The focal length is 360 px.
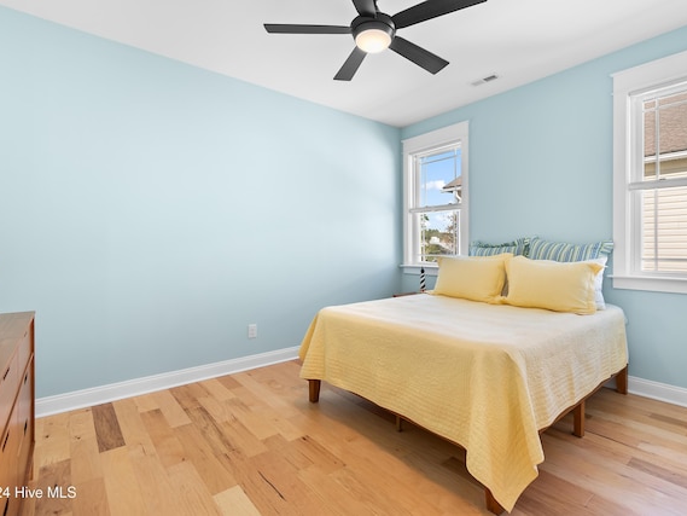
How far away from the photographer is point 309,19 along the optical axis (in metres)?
2.37

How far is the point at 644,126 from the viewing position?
103 inches

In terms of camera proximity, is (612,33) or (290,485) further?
(612,33)

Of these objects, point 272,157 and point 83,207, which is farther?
point 272,157

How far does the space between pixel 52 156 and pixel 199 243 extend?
3.56 feet

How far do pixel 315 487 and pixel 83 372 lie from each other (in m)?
1.91

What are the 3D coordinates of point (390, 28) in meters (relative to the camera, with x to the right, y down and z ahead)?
(0.26, -1.26, 1.97)

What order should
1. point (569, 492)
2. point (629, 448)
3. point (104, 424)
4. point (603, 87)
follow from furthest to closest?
point (603, 87) → point (104, 424) → point (629, 448) → point (569, 492)

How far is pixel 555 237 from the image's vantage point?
119 inches

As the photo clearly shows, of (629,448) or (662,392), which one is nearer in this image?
(629,448)

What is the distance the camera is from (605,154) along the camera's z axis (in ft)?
8.94

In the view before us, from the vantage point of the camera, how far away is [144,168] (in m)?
2.75

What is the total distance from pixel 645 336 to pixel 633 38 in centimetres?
212

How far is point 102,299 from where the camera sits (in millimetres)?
2598

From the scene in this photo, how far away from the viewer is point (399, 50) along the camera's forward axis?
2.20 metres

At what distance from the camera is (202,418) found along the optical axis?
2337mm

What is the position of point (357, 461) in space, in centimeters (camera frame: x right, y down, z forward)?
(8, 104, 184)

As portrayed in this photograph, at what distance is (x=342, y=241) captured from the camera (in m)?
3.96

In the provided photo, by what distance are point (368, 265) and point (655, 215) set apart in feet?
8.50

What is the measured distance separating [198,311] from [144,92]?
1.73m

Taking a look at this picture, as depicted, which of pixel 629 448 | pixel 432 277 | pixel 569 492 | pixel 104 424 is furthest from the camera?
pixel 432 277

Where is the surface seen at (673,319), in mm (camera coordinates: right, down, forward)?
(2272, 424, 2422)

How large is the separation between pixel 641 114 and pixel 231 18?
3.00 meters
